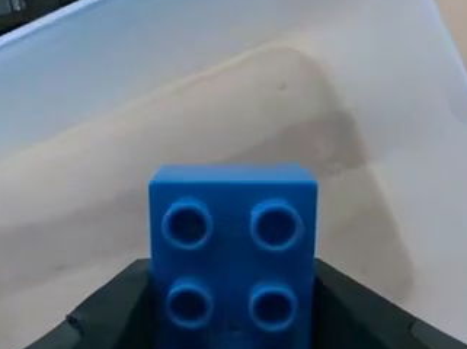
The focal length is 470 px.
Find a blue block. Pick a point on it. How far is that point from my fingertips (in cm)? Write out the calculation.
Where the fingertips would meet: pixel (230, 284), depth ≈ 11.0 cm
Blue block: pixel (230, 301), depth ≈ 9.1 cm
Ahead = object depth - fingertip depth = 9.1 - 11.0 = -1.9 cm
Right of the fingertips ≈ -0.2 cm
Down from the fingertips ≈ 0.0 cm
Distance = √(ahead² + right² + down²) = √((-1.9)² + (-0.2)² + 0.0²) = 1.9 cm
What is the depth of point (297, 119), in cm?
17.7
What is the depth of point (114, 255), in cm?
18.1
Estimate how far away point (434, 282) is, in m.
0.169
